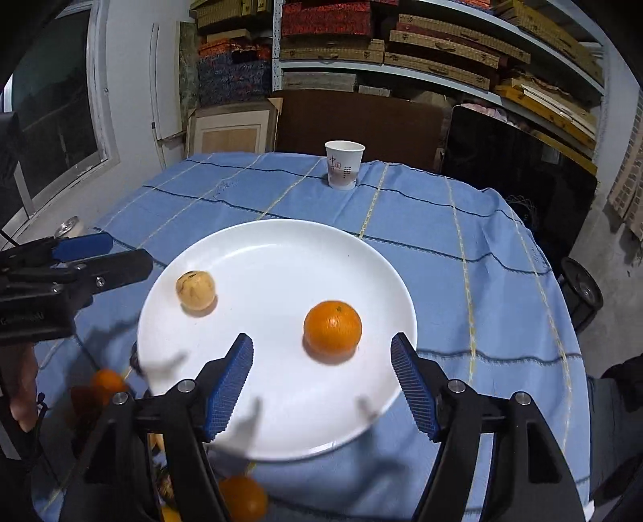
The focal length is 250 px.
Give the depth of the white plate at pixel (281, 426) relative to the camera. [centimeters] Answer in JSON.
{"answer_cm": 15.8}
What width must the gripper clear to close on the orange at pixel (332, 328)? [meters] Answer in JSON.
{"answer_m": 0.046}
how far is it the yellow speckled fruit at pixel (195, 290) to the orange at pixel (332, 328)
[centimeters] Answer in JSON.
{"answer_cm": 12.8}
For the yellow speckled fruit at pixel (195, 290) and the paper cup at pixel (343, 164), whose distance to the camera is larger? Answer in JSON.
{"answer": "paper cup"}
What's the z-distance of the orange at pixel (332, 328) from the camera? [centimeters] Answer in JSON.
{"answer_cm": 18.3}
